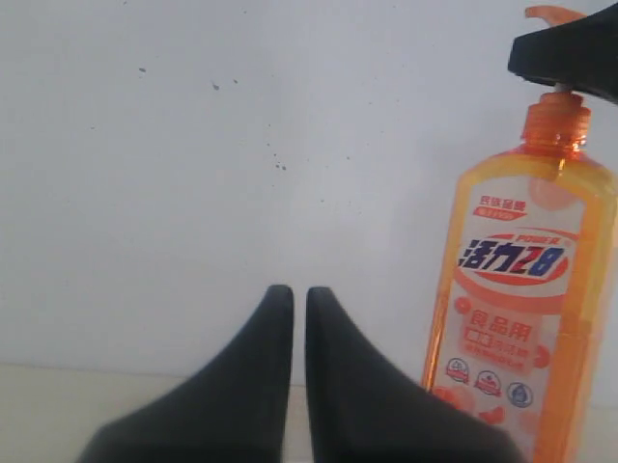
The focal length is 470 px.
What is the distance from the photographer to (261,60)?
1.925 feet

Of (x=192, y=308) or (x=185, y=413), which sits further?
(x=192, y=308)

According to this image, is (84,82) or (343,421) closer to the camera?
(343,421)

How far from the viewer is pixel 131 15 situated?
56.6 cm

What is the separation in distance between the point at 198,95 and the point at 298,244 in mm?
236

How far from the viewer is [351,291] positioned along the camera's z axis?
687mm

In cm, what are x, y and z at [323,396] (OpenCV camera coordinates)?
(0.3, 2.9, 7.3)

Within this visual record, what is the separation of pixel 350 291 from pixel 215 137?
0.945 feet

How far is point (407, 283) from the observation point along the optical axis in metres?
0.69

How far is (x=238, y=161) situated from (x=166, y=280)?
0.652 feet

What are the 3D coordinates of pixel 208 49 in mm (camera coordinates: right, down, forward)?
(-120, -195, 580)

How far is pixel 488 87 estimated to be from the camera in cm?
61.8

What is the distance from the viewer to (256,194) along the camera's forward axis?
632mm

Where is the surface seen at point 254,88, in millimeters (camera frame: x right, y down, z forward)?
(-66, -152, 595)

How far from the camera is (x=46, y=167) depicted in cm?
60.4

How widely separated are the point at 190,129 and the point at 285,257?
213mm

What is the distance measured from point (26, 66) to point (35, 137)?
84 mm

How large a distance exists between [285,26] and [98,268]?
404 millimetres

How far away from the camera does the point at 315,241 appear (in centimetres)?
65.8

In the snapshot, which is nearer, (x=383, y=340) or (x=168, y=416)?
(x=168, y=416)

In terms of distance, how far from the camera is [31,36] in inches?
22.16
